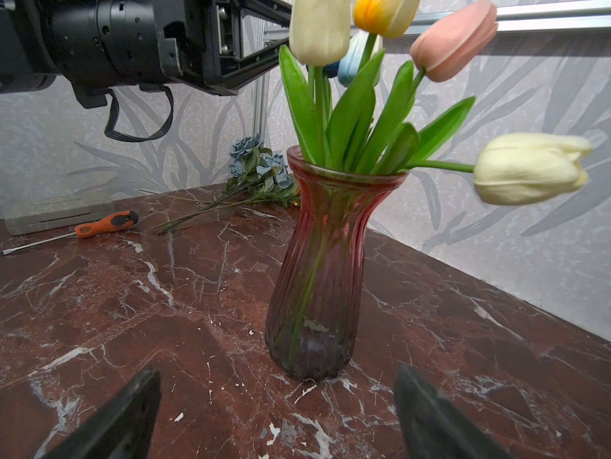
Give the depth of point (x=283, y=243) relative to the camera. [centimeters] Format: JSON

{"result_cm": 52.3}

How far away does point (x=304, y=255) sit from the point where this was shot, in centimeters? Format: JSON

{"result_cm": 23.0}

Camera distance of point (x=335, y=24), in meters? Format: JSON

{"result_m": 0.136}

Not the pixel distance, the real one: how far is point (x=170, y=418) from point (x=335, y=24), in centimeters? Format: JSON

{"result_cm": 30.6}

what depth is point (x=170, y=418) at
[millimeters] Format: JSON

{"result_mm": 220}

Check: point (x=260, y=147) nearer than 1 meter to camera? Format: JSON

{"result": true}

